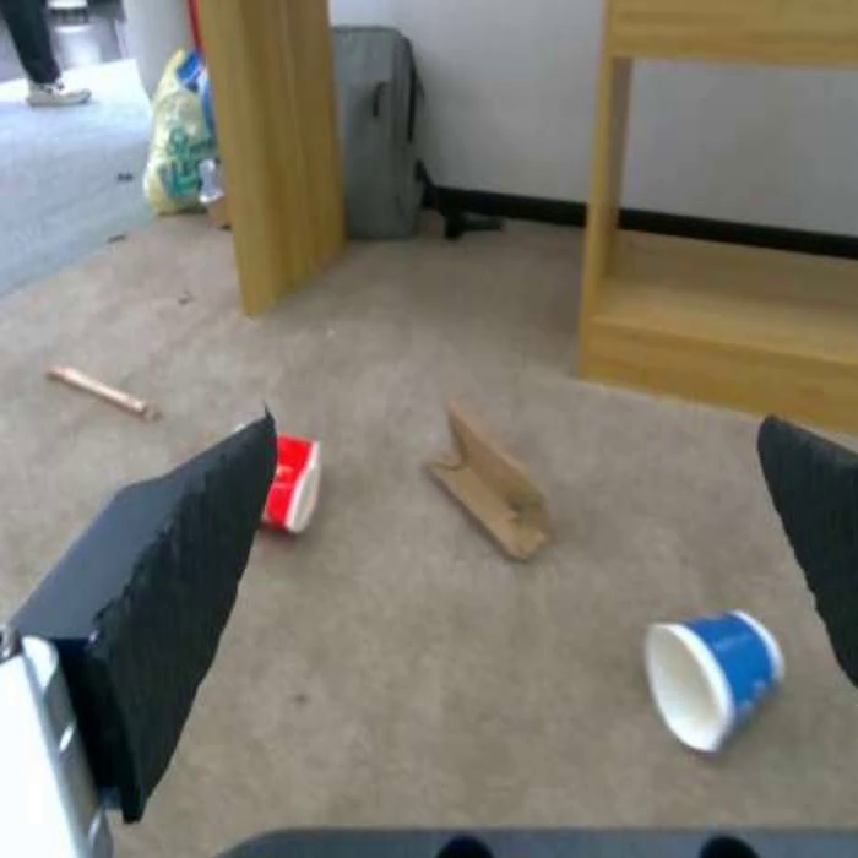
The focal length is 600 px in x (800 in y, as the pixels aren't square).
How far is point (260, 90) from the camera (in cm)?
111.1
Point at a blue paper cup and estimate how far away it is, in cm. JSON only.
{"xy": [713, 666], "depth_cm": 52.6}
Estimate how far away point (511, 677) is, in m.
0.605
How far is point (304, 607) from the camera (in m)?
0.667
